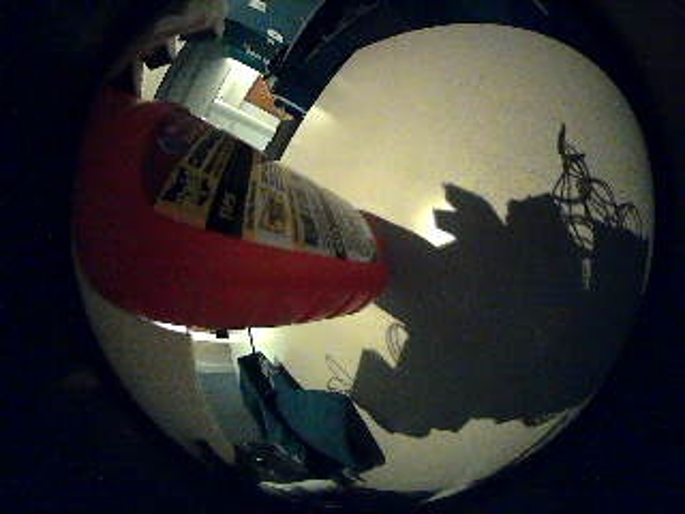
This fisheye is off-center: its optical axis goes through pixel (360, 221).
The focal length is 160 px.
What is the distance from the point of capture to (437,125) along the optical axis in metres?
0.12

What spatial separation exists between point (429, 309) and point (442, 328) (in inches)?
0.60

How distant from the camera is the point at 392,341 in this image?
0.10 meters

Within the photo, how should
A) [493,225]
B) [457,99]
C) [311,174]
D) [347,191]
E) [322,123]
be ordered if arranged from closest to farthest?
1. [493,225]
2. [457,99]
3. [347,191]
4. [311,174]
5. [322,123]

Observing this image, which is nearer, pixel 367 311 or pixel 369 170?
pixel 367 311

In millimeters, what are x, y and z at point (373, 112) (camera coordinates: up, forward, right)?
(142, 193, 11)

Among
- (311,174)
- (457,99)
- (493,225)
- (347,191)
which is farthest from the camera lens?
(311,174)

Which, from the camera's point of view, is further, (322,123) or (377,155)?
(322,123)

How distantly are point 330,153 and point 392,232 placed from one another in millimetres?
176

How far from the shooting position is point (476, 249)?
0.270 ft

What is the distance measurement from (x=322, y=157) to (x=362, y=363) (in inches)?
10.93

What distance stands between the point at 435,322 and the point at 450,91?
20.0 centimetres

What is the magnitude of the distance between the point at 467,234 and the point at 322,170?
21.6cm

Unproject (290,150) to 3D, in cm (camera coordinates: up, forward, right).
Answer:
(19.6, 42.5, -22.2)

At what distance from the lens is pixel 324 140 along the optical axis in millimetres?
270

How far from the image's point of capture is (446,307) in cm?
8.4

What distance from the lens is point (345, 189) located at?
0.18 m

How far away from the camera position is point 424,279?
99 millimetres

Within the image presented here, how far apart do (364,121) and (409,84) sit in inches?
3.06

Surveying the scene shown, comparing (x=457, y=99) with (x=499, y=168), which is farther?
(x=457, y=99)

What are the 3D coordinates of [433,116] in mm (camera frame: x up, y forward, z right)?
(94, 127, 64)

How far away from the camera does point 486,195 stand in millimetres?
85

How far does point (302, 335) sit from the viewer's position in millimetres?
169
